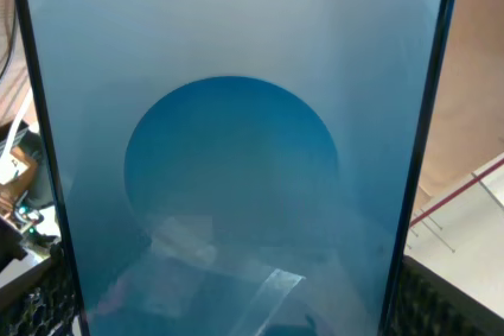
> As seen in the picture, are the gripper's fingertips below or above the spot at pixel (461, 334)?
Above.
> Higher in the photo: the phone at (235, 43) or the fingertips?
The phone at (235, 43).
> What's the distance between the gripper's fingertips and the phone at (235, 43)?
0.057 metres.
